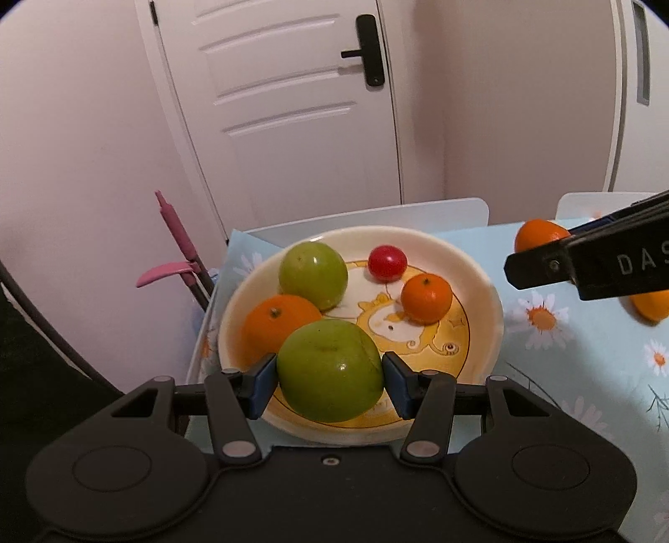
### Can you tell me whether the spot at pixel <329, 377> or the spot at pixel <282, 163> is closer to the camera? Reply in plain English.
The spot at pixel <329, 377> is closer.

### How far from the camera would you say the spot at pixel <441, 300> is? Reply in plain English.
I'd estimate 8.3 inches.

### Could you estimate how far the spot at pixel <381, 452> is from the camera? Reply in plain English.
Looks like 2.4 inches.

